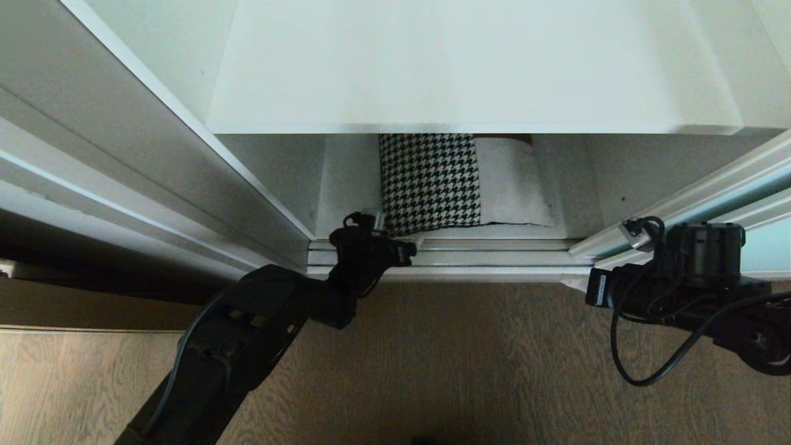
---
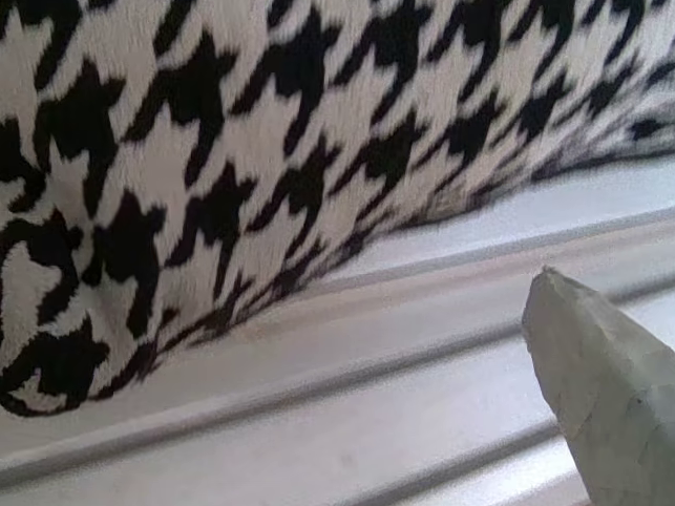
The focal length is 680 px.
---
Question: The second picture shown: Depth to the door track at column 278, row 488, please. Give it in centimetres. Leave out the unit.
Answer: 19.6

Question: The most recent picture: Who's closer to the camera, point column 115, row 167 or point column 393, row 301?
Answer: point column 115, row 167

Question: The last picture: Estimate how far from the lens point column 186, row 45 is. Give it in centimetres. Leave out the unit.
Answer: 10.6

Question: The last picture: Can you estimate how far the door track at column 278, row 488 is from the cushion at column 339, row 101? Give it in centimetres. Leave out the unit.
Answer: 12.0

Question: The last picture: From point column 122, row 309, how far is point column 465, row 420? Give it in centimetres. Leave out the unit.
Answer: 15.5

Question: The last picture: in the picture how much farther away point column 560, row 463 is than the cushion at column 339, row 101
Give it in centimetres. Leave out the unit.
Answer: 13.8

